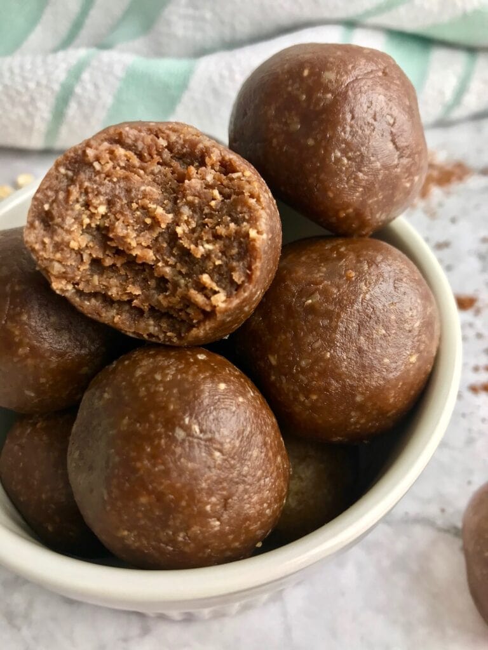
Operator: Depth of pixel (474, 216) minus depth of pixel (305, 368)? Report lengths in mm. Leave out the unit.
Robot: 64
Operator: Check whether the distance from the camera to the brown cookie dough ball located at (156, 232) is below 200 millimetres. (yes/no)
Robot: Yes.
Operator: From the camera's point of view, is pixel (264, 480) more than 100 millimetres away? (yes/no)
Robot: Yes.
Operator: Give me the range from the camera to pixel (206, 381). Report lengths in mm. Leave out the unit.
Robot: 146
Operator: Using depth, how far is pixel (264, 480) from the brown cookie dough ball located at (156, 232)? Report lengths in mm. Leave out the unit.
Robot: 41
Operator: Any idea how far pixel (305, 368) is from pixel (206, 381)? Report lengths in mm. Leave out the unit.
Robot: 16
